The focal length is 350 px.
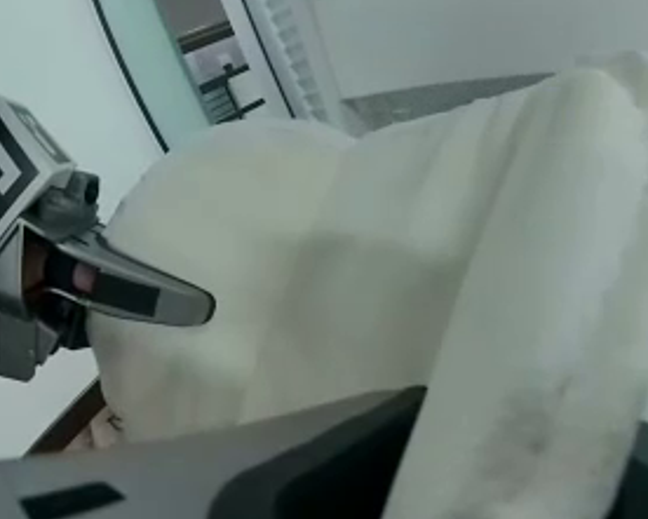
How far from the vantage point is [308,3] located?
306 mm

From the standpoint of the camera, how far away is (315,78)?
1.160 feet

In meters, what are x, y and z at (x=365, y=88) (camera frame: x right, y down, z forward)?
(0.032, -0.162, 0.316)

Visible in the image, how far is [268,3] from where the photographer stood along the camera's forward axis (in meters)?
0.430

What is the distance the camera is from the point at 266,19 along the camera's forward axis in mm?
446

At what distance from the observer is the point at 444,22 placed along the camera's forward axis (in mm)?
210

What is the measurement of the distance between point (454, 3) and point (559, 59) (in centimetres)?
8.7

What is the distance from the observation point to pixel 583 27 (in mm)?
136

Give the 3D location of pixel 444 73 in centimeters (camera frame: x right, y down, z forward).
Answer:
(8.5, -14.2, 23.6)

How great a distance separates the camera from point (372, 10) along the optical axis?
0.255m

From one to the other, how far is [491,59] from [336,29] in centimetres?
16.6

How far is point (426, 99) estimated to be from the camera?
27.7 centimetres

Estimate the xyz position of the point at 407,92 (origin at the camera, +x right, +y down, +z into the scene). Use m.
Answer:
(0.066, -0.146, 0.284)

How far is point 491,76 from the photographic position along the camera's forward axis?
206 millimetres
